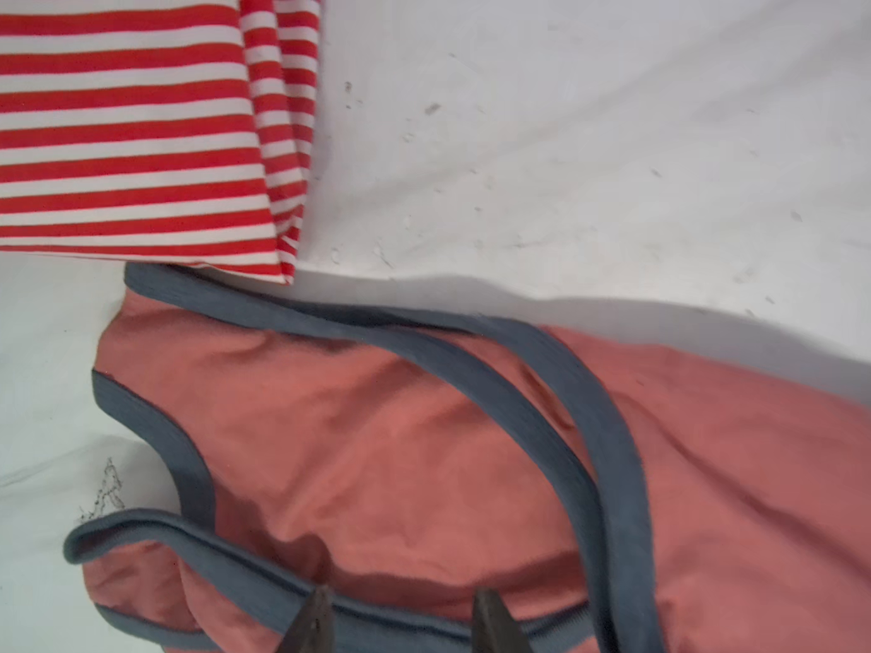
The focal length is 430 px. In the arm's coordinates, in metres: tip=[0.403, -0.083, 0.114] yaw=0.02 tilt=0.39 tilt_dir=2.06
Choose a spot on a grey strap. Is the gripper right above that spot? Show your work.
Grey strap: pixel (566, 405)
Spot straight below the gripper: (444, 468)
Error right in the picture ≈ 0.047 m
Error up in the picture ≈ 0.033 m
Picture right, in the arm's axes = (cos(yaw), sin(yaw)) = (cos(0.02), sin(0.02)) = (1.000, 0.020)
Picture up, in the arm's axes = (-sin(yaw), cos(yaw)) = (-0.020, 1.000)
Move = error right * picture right + error up * picture up = 0.047 * (1.000, 0.020) + 0.033 * (-0.020, 1.000) = (0.046, 0.034) m
Target = tip + move = (0.403, -0.083) + (0.046, 0.034) = (0.449, -0.049) m
Distance to move = sqrt(0.046^2 + 0.034^2) = 0.057 m
Lined up (within 0.02 m)? 0.057 >= 0.02, so no
